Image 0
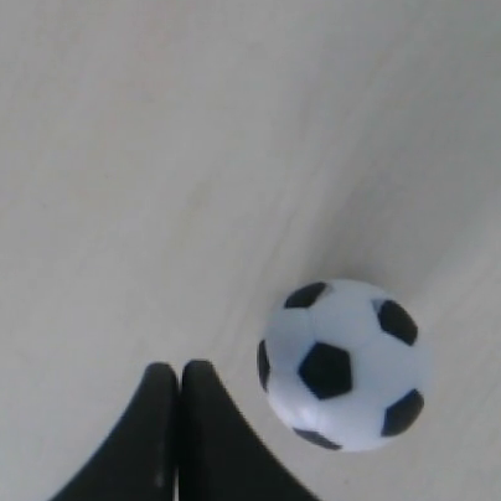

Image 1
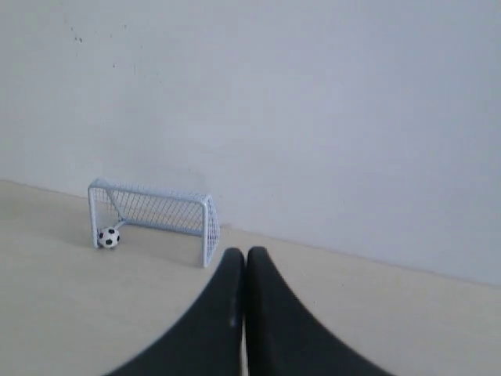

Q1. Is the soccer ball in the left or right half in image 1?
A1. Left

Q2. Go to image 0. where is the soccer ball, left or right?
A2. Right

